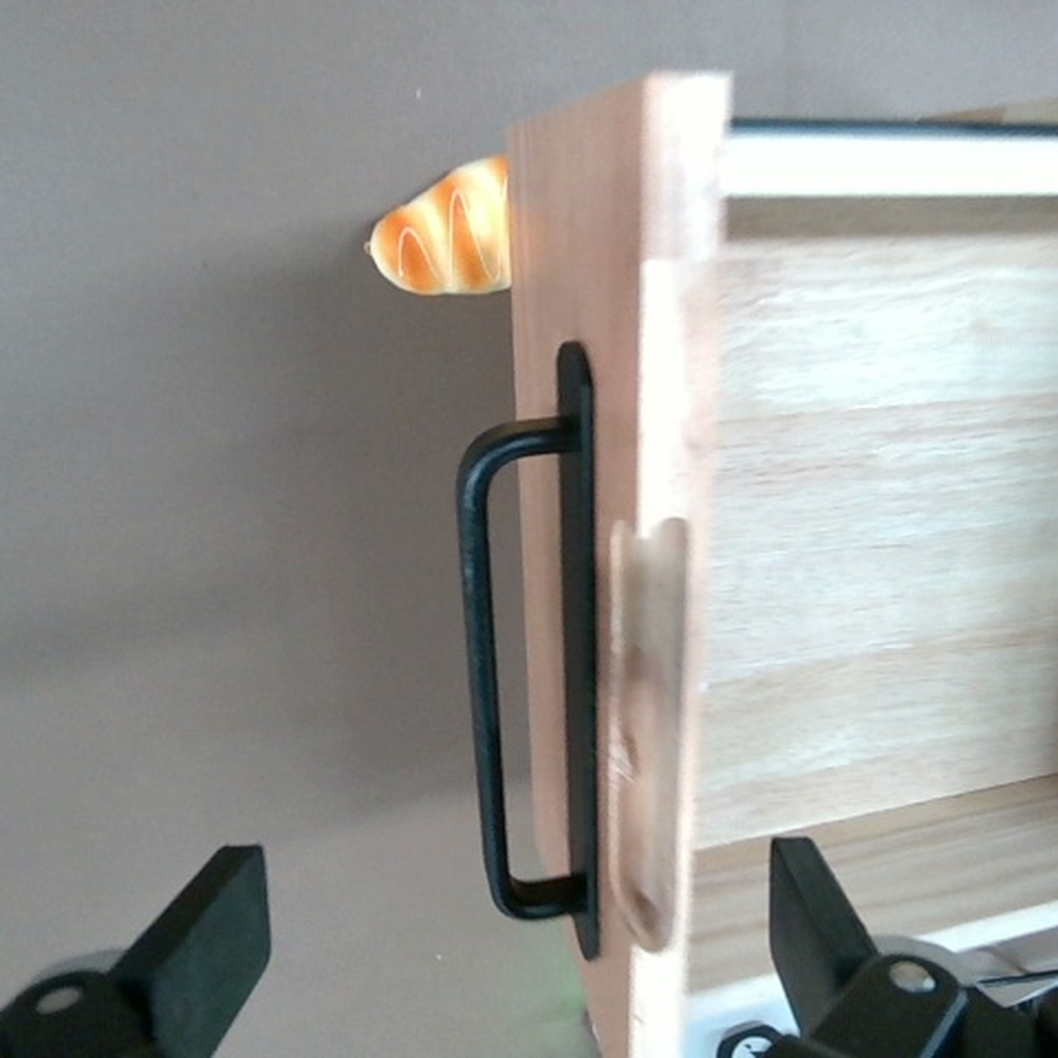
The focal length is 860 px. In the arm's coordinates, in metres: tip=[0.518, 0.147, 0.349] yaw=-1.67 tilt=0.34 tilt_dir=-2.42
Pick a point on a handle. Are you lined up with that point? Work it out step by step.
Handle: pixel (488, 660)
Spot straight below the gripper: (458, 625)
Offset right in the picture ~ 0.007 m
Offset up in the picture ~ -0.012 m
Picture right, in the arm's axes = (cos(yaw), sin(yaw)) = (cos(-1.67), sin(-1.67)) = (-0.099, -0.995)
Picture up, in the arm's axes = (-sin(yaw), cos(yaw)) = (0.995, -0.099)
Move = offset right * picture right + offset up * picture up = 0.007 * (-0.099, -0.995) + (-0.012) * (0.995, -0.099) = (-0.013, -0.006) m
Goal = tip + move = (0.518, 0.147) + (-0.013, -0.006) = (0.505, 0.141) m
Length of the move = sqrt((-0.013)**2 + (-0.006)**2) = 0.014 m
Lined up (within 0.02 m)? 0.014 < 0.02, so yes
